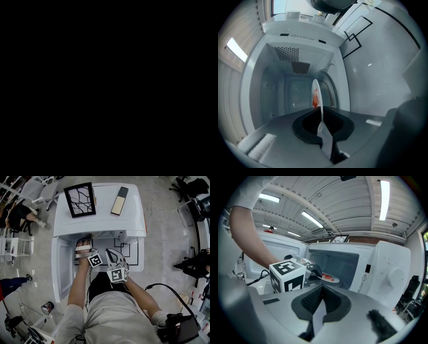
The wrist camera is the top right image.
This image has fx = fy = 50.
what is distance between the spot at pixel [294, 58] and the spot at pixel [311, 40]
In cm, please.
Close to 7.6 cm.
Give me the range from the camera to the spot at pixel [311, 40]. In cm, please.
I'd say 10.4 cm.
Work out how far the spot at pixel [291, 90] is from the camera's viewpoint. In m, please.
The spot at pixel [291, 90] sits about 0.267 m away.
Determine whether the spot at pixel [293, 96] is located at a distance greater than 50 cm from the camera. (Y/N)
N
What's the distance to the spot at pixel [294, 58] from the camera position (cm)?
It's 13.7 cm away.
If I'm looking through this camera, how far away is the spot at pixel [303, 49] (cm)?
It's about 10.9 cm away.
